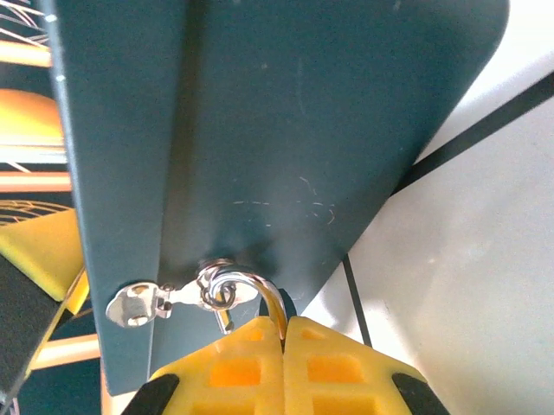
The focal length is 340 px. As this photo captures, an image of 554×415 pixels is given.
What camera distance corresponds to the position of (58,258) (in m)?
0.13

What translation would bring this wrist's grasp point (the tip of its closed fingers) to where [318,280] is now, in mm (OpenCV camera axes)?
(12, -10, 27)

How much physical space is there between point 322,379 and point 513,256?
4.5cm

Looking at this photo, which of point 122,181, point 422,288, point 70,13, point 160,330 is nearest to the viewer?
point 70,13

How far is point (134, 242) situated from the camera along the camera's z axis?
74 millimetres

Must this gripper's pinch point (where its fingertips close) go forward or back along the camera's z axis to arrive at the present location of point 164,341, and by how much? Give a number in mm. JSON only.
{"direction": "forward", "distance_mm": 28}

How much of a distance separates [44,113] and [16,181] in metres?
0.16

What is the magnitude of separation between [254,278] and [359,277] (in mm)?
36

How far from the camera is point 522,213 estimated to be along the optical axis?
6.2 cm

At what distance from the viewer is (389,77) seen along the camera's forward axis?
6.1cm

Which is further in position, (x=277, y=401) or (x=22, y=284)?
(x=22, y=284)

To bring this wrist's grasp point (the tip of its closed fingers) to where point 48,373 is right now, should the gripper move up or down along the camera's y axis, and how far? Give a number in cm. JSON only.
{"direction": "down", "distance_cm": 25.5}

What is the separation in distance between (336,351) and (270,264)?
0.115ft

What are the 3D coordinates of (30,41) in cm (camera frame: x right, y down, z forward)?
(-37.0, -25.5, 50.9)

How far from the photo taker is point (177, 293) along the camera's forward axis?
0.307 ft

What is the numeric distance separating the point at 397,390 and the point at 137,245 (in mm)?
59

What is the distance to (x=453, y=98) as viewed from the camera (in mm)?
71

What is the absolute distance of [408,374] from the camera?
6.2 centimetres

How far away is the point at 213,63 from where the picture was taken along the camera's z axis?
5.1 cm

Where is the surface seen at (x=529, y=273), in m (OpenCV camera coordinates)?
(0.046, 0.011, 0.062)

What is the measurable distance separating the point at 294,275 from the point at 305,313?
0.115ft

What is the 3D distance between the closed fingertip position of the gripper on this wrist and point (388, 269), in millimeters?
34

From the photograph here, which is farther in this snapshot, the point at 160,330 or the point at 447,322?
the point at 160,330

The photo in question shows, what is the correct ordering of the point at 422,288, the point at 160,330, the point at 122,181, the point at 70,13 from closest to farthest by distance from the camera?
the point at 70,13 → the point at 122,181 → the point at 422,288 → the point at 160,330

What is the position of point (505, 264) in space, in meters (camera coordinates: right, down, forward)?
(0.044, 0.010, 0.065)

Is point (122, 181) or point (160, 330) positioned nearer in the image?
point (122, 181)

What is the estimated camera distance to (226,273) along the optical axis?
88mm
